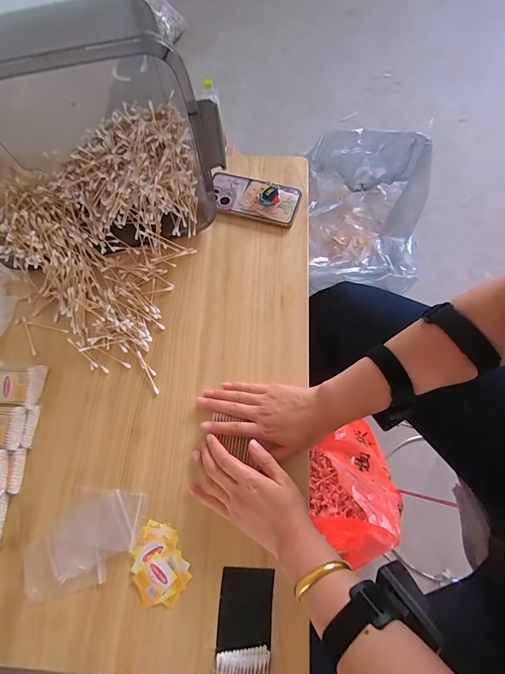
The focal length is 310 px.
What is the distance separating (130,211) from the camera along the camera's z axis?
526 millimetres

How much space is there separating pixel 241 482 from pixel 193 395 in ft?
0.46

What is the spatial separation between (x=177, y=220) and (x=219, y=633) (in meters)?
0.58

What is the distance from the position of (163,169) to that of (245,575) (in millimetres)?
584

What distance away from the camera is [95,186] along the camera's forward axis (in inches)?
20.75

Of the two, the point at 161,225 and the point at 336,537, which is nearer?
the point at 161,225

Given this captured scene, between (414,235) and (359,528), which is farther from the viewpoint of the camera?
(414,235)

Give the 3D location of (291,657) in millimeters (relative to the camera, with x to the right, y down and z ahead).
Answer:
(45, 368, 342)

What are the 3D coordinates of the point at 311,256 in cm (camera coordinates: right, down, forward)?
(19.1, -25.7, 102.4)

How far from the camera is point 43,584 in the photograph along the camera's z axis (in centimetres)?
37.0

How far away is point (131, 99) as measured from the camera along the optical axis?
23.97 inches

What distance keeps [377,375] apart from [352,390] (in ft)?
0.10

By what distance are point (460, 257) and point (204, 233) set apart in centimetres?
106.5

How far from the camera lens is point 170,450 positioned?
42.2cm

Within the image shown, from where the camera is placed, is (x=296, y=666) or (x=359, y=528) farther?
(x=359, y=528)

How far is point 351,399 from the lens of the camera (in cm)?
35.5

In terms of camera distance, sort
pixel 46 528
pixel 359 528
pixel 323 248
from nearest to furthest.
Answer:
pixel 46 528, pixel 359 528, pixel 323 248

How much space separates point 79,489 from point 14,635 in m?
0.17

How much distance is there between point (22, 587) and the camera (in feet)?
1.22

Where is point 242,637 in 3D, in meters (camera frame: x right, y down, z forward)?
(-0.012, 0.353, 0.349)

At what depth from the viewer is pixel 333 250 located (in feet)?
3.46

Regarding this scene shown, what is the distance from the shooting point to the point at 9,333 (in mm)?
484

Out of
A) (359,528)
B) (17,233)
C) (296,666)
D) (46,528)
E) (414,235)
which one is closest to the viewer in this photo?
(296,666)
